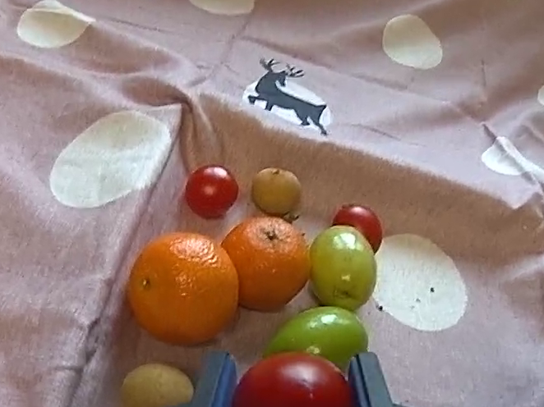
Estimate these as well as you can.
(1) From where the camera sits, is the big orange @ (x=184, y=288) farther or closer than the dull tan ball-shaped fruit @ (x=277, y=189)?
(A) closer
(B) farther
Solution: A
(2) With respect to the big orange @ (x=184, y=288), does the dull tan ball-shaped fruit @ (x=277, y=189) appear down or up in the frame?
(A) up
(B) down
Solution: A
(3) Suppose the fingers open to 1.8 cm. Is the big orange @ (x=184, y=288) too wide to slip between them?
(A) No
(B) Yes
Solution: B
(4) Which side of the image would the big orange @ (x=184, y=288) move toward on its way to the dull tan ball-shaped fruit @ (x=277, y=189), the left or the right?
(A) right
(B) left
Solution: A
